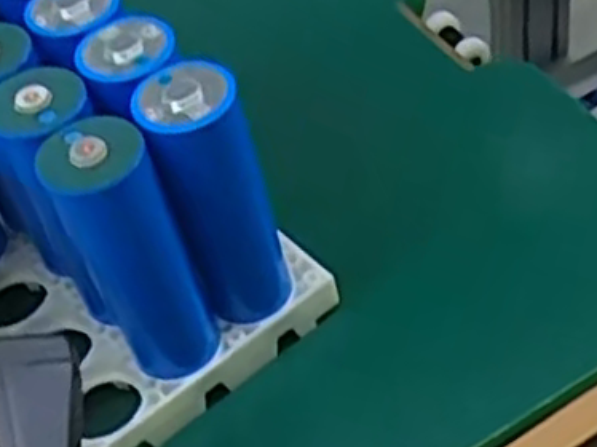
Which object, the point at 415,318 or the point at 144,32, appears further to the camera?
the point at 415,318

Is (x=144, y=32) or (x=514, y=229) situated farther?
(x=514, y=229)

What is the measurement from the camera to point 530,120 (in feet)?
1.987

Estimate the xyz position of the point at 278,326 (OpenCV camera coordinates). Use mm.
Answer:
(-10, 50, 499)

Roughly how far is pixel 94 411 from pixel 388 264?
202 millimetres

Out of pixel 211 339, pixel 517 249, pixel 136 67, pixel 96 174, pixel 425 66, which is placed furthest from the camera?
pixel 425 66

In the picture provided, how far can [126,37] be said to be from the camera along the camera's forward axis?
0.441 m

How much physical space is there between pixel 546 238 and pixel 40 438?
0.333 metres

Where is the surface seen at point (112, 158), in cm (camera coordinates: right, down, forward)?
(-7.0, -2.4, 39.5)

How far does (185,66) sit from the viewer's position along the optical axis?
425 millimetres

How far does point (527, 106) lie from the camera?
608mm

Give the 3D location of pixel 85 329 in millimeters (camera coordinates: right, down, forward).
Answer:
(-105, 53, 514)

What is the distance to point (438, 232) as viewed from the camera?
1.982 feet

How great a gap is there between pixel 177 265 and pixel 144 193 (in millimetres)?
43

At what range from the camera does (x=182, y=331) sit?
457mm

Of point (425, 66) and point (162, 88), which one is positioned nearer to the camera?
point (162, 88)

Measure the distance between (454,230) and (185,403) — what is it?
20.5 centimetres

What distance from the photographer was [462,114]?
0.618 m

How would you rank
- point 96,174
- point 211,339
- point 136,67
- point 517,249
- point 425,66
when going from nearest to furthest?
point 96,174
point 136,67
point 211,339
point 517,249
point 425,66

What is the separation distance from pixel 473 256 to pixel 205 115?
9.49 inches

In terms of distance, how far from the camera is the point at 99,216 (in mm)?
395

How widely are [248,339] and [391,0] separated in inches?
11.30

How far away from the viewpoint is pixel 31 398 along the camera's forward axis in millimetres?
350
